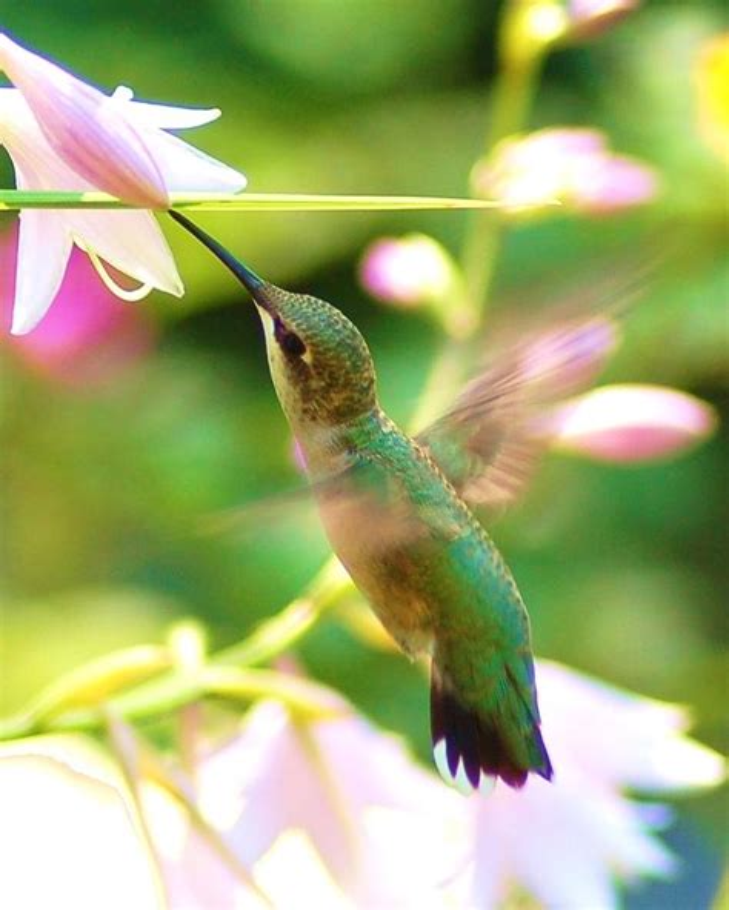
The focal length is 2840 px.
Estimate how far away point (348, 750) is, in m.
0.418
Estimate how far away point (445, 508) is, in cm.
36.9
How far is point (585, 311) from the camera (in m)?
0.338
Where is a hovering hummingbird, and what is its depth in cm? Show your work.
Position in the image: (429, 512)
Edges: (176, 212), (522, 784)
Apparent span = sqrt((522 - 176)^2 + (784 - 212)^2) = 669 px
True span ≈ 8.6 cm
Depth = focal length * true span / apparent span = 2840 * 8.6 / 669 = 36.5 cm
